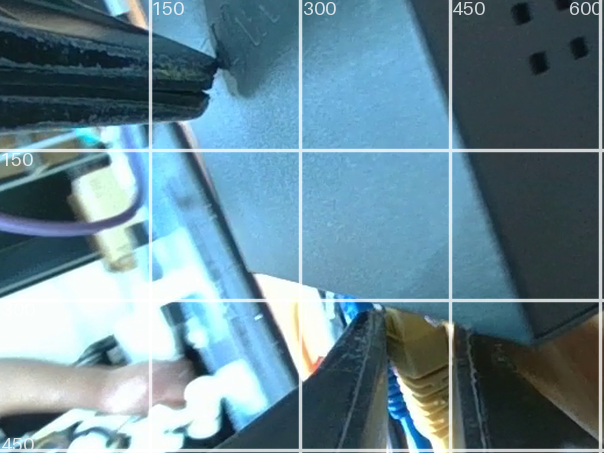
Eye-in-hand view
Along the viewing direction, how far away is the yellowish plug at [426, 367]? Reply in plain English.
Depth: 134 mm.
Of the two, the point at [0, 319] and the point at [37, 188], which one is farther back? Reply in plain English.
That would be the point at [37, 188].
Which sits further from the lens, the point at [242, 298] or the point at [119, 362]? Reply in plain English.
Probably the point at [119, 362].
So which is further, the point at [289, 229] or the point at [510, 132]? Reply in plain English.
I think the point at [289, 229].
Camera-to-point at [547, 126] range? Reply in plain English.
About 72 mm from the camera.
